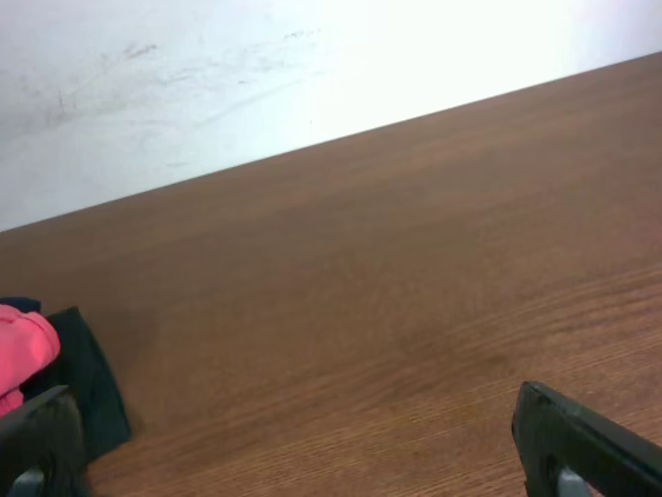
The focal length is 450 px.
The spot at <429, 196> from the spot at <141, 189>, distance? [inches] No need to be exact. Reply in plain English.
Straight-line distance, the spot at <429, 196> to the spot at <141, 189>: 15 inches.
Does the spot at <7, 124> sit beyond the 34 inches mark from the camera? Yes or no?
no
Could you estimate how far the spot at <141, 189> is from the camera? [inches] No need to be exact. Reply in plain English.
The distance between the lens and the spot at <141, 189> is 23 inches.
Camera-to-spot at <87, 308> range? [inches] No need to be exact. Reply in plain English.
The depth at the spot at <87, 308> is 16 inches.
is the spot at <299, 43> behind the spot at <657, 315> depth-wise
Yes or no?
yes
